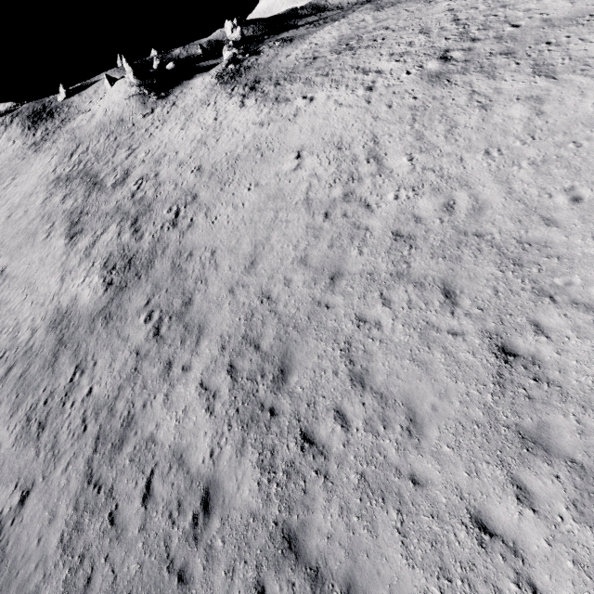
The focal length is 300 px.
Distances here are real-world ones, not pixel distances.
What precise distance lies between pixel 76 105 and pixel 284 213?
222ft

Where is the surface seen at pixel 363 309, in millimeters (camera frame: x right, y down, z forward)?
(2295, 433, 10273)

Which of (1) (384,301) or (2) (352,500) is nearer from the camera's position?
(2) (352,500)

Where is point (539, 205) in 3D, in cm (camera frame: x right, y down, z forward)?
(836, -315, 1023)

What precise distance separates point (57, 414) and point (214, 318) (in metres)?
6.94

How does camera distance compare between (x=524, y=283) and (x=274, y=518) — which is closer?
(x=274, y=518)

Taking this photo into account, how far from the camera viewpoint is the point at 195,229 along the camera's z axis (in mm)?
16875

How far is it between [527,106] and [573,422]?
45.3ft

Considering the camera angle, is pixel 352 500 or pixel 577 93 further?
pixel 577 93

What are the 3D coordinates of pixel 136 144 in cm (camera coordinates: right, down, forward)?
(-1685, -1606, 3125)

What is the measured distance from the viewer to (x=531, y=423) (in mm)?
6719

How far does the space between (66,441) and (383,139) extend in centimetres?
1955

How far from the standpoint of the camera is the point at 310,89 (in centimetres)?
2389

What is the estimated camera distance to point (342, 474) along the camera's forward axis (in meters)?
7.26

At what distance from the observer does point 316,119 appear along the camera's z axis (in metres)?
20.4

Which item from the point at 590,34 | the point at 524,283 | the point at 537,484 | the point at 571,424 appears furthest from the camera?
the point at 590,34

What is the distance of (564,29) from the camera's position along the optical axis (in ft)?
50.0

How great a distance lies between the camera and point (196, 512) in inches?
303

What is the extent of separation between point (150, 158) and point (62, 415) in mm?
23330

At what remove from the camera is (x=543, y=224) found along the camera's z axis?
9773mm

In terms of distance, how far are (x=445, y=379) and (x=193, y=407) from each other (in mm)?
7773

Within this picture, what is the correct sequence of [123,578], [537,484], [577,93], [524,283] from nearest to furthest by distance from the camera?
[537,484] < [123,578] < [524,283] < [577,93]

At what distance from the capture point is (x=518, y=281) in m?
8.97
